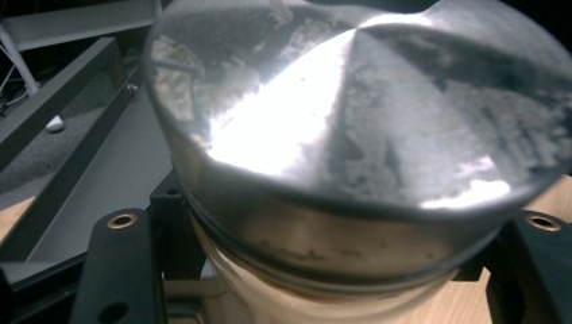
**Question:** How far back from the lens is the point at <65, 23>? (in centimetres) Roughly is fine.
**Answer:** The point at <65, 23> sits about 160 centimetres away.

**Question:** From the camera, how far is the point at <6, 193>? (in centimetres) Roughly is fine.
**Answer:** It's roughly 113 centimetres from the lens.

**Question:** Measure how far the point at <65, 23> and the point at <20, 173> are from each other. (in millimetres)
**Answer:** About 903 millimetres apart.

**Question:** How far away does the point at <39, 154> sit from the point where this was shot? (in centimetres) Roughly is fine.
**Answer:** Its depth is about 131 centimetres.

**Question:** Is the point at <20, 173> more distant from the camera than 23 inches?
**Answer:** yes

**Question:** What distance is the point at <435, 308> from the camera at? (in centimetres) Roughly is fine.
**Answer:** I'd estimate 24 centimetres.

